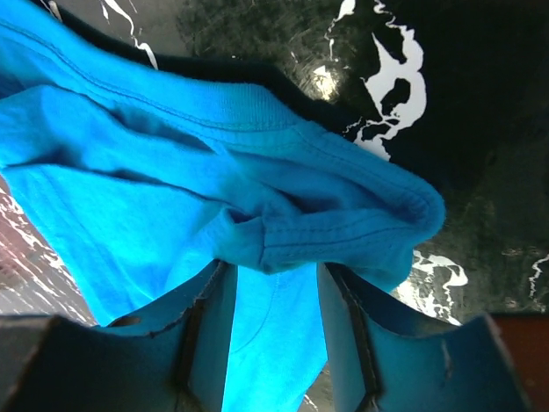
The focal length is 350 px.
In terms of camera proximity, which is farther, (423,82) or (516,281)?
(516,281)

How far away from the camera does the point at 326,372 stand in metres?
0.219

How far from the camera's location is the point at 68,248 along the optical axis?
0.720ft

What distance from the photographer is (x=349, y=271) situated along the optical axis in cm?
11.2

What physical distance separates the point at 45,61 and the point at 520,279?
0.202 m

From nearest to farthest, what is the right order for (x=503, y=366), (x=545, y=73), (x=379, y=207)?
(x=503, y=366) < (x=545, y=73) < (x=379, y=207)

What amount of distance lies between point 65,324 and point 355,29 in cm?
9.2

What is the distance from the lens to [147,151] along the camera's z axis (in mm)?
146

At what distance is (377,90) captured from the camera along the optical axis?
0.321ft

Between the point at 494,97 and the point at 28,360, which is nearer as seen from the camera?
the point at 28,360

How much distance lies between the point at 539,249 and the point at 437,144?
47 millimetres

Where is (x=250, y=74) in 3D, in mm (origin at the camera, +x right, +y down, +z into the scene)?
(-8, -43, 113)

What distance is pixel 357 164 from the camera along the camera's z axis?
0.110m

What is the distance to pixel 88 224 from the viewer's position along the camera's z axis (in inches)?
7.91

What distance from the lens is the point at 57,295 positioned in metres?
0.410

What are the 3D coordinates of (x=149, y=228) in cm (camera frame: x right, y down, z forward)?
(-6.4, 1.2, 17.7)

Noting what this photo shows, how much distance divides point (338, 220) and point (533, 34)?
0.069 m

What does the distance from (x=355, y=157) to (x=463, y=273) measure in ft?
0.199

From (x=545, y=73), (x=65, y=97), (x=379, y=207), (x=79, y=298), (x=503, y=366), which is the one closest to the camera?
(x=503, y=366)

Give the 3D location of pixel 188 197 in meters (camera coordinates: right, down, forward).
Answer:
(-0.037, -0.004, 0.151)

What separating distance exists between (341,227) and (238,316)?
9.5cm

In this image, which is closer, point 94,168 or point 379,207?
point 379,207

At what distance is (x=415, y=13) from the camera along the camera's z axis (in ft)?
0.271
